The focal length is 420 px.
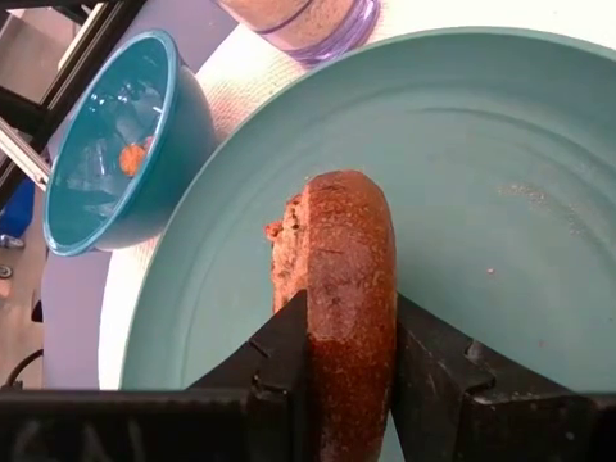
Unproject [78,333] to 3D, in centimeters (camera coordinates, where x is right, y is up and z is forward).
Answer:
(-18.9, -8.4, 33.8)

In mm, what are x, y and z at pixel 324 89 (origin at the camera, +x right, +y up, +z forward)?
(7, 65, 190)

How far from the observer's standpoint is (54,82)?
0.572 m

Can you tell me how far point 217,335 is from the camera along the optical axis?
212mm

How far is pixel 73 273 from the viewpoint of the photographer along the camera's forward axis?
1.239 ft

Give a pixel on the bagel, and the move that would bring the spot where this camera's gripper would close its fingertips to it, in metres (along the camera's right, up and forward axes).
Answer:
(343,298), offset (-0.003, 0.006, -0.029)

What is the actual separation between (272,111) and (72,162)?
7.38 inches

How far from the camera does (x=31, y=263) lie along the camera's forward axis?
2999mm

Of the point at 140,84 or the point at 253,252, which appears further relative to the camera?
the point at 140,84

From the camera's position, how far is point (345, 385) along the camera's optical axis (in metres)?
0.079

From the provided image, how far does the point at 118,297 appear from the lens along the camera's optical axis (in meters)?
0.309

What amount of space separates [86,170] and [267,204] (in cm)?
17.4

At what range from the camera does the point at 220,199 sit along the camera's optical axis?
22.2cm

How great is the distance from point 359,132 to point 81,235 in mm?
196

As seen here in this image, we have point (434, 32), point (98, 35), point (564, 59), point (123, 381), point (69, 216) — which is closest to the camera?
point (564, 59)

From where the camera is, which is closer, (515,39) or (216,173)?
(515,39)

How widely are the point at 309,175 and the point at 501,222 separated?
9.3 centimetres

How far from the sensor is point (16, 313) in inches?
113.08
